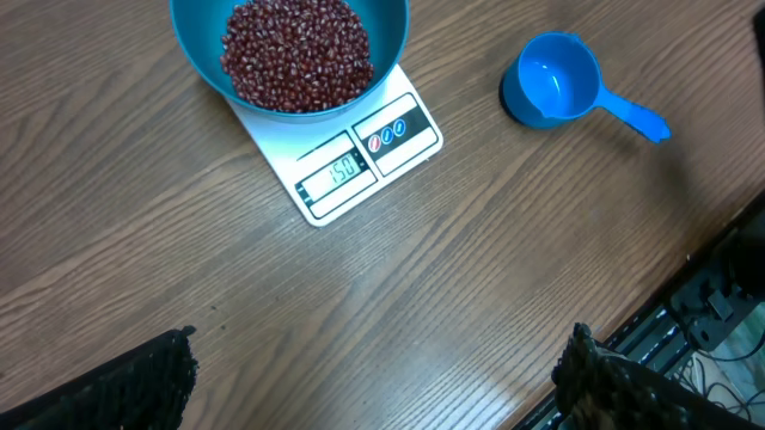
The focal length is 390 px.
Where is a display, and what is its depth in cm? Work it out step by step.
Position in the image: (328, 179)
Edge pixels: (308, 191), (355, 162)
Size in the image = sqrt((355 - 308)**2 + (191 - 162)**2) = 55 px
Physical size ~ 5.1 cm
Depth = focal length * physical size / size in the image = 390 * 5.1 / 55 = 36.2 cm
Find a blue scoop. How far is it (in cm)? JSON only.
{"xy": [554, 88], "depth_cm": 41.0}
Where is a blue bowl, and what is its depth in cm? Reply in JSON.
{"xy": [208, 31], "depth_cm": 30.7}
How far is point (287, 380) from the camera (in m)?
0.344
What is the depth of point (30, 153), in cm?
33.0
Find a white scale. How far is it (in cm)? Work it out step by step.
Position in the image: (338, 157)
Edge pixels: (273, 168), (407, 79)
Size in the image = sqrt((407 - 273)**2 + (168 - 79)**2) = 161 px
Physical size ~ 15.2 cm
Depth = focal length * physical size / size in the image = 390 * 15.2 / 161 = 36.8 cm
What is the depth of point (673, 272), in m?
0.420
